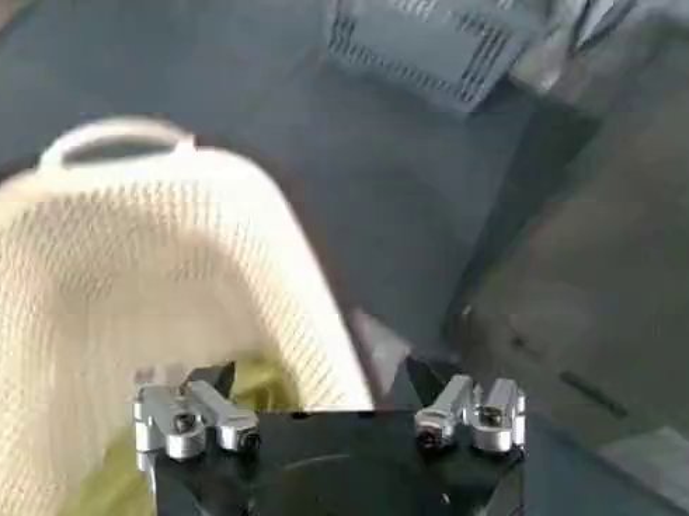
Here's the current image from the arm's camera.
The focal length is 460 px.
The camera sees the basket near 110,168 at a depth of 497 millimeters.
Ranking point 343,124 and point 364,342 by depth, the farther comes out as point 343,124.
The estimated distance from the basket near 110,168 to point 388,184 is 475 millimeters.
